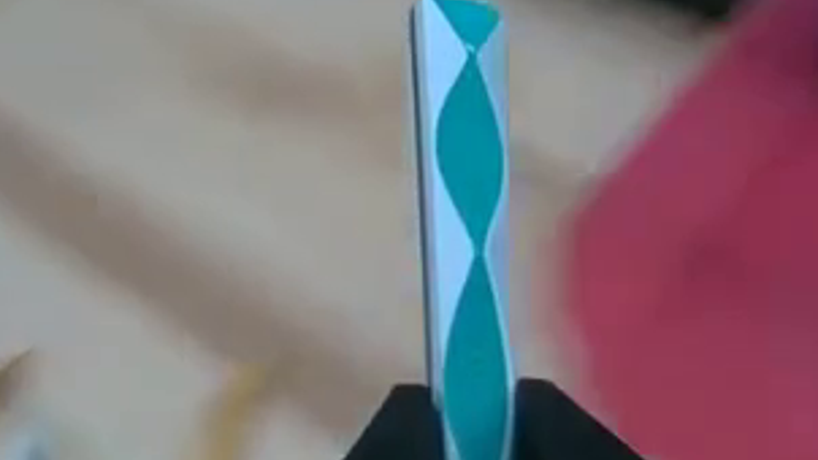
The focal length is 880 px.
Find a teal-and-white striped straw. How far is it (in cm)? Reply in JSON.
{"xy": [456, 25], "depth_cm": 13.5}
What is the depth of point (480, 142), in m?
0.124
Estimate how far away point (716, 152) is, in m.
0.284
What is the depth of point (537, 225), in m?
0.303
